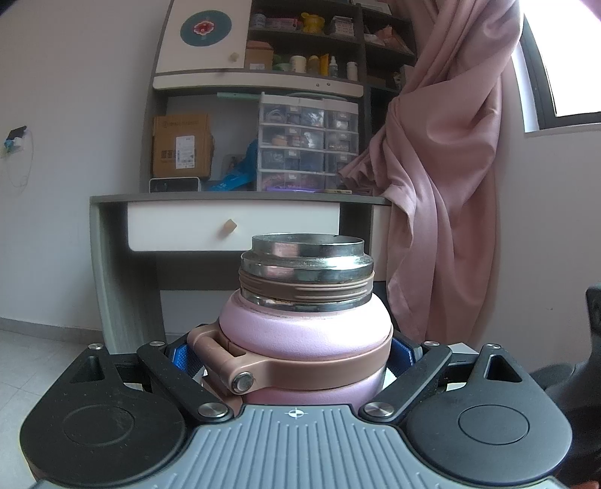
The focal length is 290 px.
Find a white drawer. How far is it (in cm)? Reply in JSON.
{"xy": [176, 225], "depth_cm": 69.2}
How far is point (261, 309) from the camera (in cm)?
9.8
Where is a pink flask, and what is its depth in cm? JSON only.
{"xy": [310, 308], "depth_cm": 9.3}
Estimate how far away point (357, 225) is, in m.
0.843
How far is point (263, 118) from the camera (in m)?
0.989
